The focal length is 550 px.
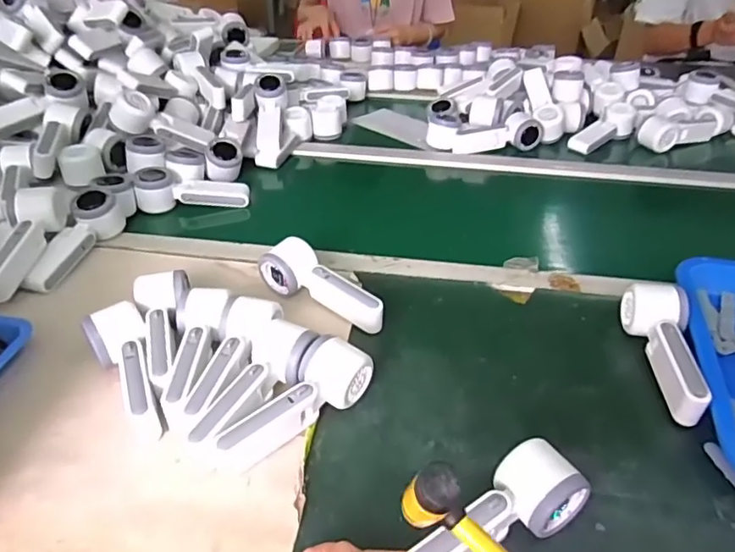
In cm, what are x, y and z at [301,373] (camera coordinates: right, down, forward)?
(-6.5, 9.5, 53.5)

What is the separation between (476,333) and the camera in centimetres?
62.1

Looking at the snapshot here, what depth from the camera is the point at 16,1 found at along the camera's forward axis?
0.958 meters

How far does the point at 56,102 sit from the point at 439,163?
2.167 feet

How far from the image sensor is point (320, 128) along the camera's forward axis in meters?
1.065

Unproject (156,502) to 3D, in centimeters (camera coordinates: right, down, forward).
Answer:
(-17.8, 19.0, 46.1)

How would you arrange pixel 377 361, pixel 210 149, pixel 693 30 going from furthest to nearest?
pixel 693 30, pixel 210 149, pixel 377 361

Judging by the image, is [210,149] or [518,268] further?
[210,149]

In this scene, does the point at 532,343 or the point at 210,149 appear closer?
the point at 532,343

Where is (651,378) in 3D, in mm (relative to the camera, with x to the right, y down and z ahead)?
(297, 108, 573)

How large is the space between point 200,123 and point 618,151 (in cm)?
81.9

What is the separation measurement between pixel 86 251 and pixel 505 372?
553 millimetres

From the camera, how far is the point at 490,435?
0.515 metres

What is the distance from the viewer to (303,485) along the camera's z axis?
18.62 inches

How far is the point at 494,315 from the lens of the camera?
647 millimetres

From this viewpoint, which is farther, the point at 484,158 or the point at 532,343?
the point at 484,158

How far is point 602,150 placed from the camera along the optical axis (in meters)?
1.107

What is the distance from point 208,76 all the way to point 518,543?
932 millimetres

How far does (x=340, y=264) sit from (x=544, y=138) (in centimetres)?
54.2

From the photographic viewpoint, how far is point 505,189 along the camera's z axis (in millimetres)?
1825

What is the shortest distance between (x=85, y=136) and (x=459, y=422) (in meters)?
0.723

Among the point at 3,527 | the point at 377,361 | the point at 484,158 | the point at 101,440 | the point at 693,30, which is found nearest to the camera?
the point at 3,527

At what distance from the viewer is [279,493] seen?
1.527 ft
